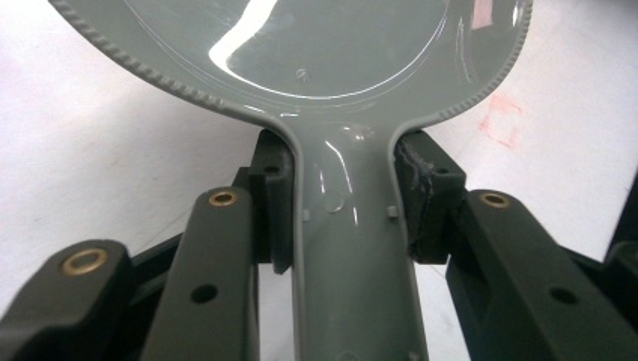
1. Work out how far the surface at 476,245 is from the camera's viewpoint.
6.9 centimeters
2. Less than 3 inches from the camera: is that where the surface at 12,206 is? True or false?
false
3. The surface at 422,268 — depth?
18.0 centimeters
